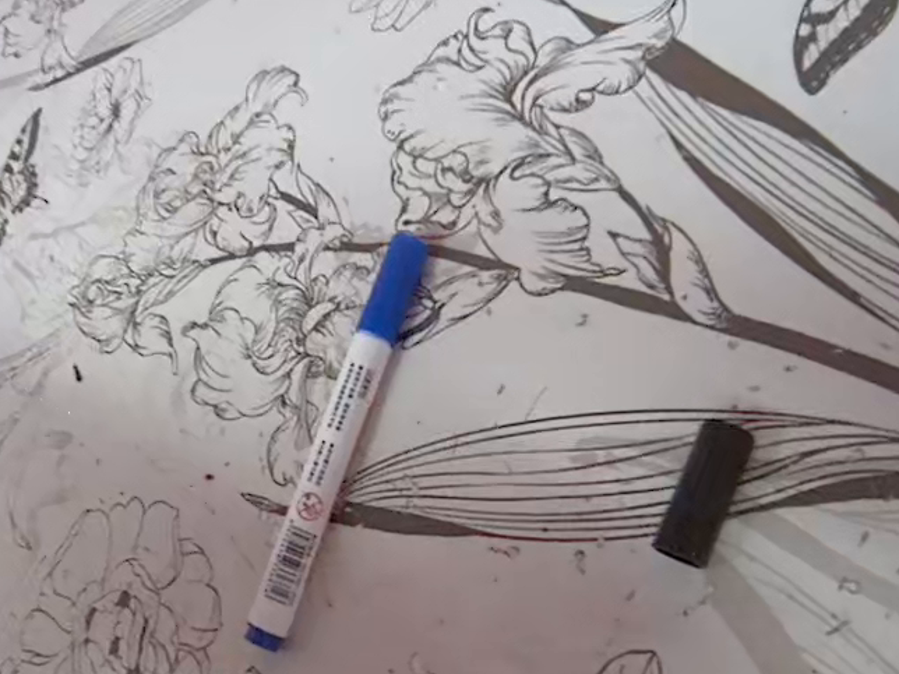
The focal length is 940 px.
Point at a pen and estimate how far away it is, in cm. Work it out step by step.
Location: (395, 286)
Opposite edges: (259, 645), (413, 235)
Apparent size = sqrt((413 - 259)**2 + (645 - 235)**2) = 438 px
Physical size ~ 13.7 cm
Depth = focal length * physical size / apparent size = 940 * 13.7 / 438 = 29.4 cm
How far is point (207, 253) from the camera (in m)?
0.393
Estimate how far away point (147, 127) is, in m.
0.442
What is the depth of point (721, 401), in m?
0.250
